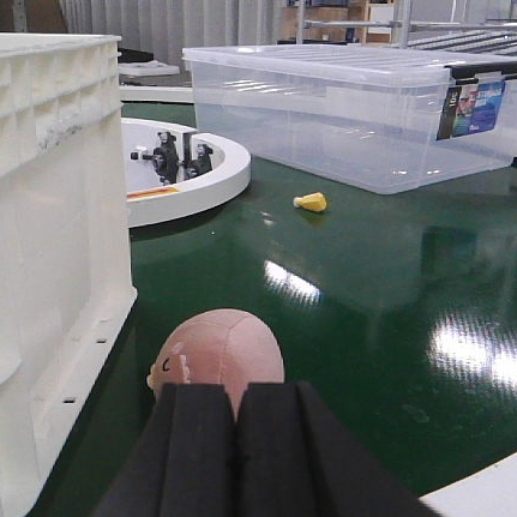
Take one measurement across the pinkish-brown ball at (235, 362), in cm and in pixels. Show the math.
True size ≈ 7.7 cm
Edges: (164, 344), (285, 375)
Apparent size = √((285 - 164)² + (375 - 344)²) = 125 px
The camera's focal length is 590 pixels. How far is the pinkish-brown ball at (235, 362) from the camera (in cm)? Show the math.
Depth = focal length × true size / apparent size = 590 × 7.7 / 125 = 36.3 cm
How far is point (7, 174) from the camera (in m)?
0.27
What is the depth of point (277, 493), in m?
0.09
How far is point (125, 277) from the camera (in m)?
0.52
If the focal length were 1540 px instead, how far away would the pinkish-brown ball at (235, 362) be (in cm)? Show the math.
Depth = focal length × true size / apparent size = 1540 × 7.7 / 125 = 94.9 cm
